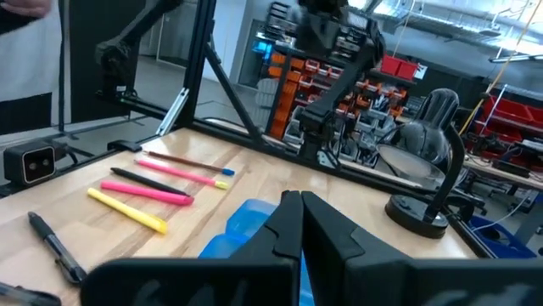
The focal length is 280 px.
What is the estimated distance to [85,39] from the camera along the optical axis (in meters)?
2.101

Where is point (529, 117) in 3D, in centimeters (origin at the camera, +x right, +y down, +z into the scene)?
(301.3, -42.5, 320.5)

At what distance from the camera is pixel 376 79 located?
203.5 cm

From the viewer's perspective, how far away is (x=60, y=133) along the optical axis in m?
2.172

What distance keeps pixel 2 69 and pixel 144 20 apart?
1543 mm

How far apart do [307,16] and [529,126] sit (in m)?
4.001

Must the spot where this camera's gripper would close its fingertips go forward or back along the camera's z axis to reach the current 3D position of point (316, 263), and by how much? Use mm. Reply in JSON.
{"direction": "back", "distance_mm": 30}

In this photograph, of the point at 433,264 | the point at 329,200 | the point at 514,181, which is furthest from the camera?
the point at 514,181

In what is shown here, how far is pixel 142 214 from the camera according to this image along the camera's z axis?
0.358m

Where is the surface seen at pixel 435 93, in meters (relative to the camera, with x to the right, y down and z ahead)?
(0.290, -0.106, 0.485)

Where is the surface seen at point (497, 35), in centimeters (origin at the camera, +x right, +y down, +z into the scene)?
(326.5, -171.9, 395.7)

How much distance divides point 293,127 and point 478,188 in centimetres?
276.9

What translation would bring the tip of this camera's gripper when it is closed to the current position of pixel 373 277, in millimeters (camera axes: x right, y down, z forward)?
(6, 2, -64)

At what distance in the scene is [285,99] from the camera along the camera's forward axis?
2387 mm

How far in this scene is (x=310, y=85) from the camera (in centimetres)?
225.8

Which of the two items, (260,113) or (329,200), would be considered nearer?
(329,200)

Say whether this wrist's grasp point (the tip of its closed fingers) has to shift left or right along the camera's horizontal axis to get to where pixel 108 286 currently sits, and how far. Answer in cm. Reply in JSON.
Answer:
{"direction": "left", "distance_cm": 3.2}

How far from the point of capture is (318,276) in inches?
3.07

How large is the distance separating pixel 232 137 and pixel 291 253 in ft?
2.283

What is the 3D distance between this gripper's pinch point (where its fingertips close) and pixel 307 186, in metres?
0.509

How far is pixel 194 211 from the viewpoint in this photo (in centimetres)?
41.2

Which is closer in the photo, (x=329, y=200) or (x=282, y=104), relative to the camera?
(x=329, y=200)

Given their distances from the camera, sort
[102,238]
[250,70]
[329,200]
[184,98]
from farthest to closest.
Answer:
[250,70] → [184,98] → [329,200] → [102,238]

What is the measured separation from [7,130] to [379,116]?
253.6 centimetres

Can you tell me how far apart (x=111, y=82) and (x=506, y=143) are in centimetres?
365.4

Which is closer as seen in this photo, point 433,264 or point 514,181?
point 433,264

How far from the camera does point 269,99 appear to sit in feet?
8.069
